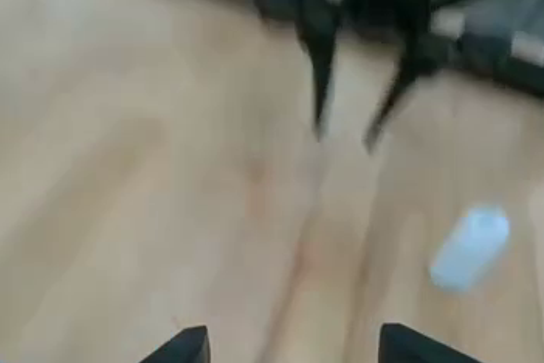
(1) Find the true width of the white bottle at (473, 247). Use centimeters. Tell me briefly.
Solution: From the image, the width of the white bottle at (473, 247) is estimated at 3.5 cm.
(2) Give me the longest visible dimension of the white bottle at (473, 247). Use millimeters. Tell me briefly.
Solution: The real-world length of the white bottle at (473, 247) comes to approximately 68 mm.
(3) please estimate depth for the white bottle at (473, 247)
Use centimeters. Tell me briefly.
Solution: The white bottle at (473, 247) has a depth from the camera of 33.4 cm.
